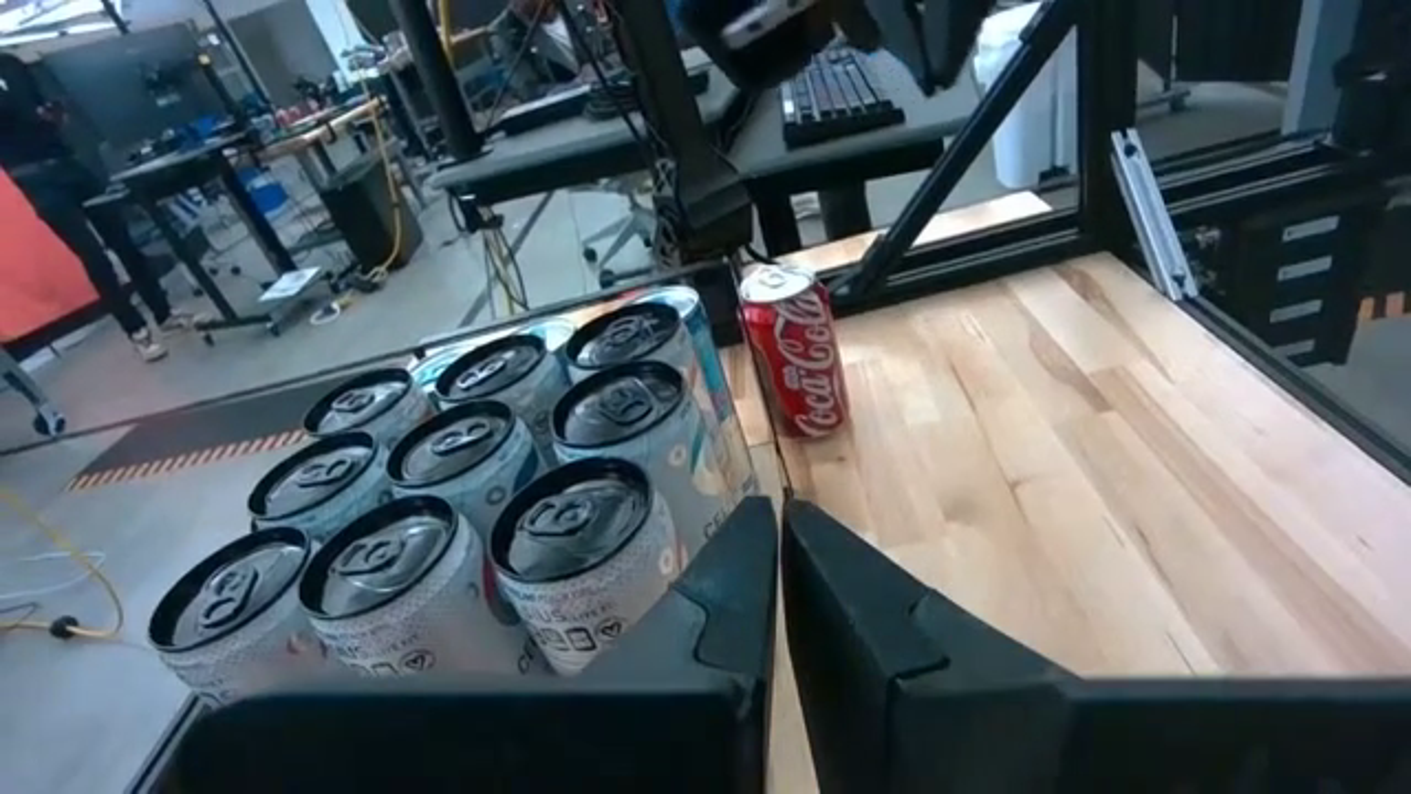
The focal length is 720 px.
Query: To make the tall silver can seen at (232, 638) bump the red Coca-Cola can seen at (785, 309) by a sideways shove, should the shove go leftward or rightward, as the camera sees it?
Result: Rightward.
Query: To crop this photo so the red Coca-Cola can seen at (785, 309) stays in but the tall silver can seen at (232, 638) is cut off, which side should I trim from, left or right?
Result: Left.
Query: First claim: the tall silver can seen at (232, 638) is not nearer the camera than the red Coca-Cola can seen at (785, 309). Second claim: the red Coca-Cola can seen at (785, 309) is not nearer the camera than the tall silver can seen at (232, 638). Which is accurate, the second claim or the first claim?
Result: The second claim.
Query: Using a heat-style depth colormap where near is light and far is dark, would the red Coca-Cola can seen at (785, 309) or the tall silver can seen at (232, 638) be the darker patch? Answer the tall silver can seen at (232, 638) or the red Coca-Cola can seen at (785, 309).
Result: The red Coca-Cola can.
